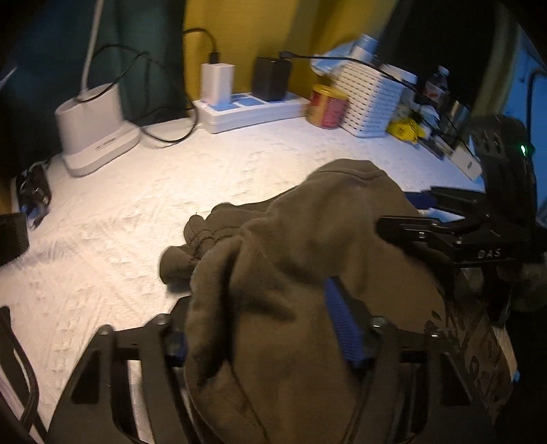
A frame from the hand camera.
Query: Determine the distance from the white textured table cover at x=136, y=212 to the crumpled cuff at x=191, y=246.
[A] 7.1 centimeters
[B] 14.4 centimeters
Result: [A]
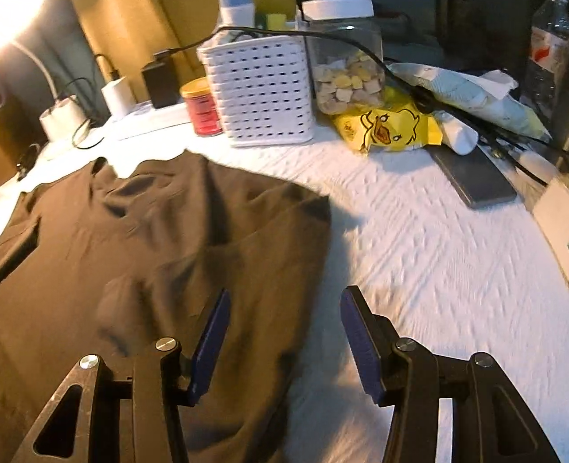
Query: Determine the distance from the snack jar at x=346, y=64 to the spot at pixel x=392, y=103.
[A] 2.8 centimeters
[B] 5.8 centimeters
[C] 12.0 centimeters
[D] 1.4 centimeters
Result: [B]
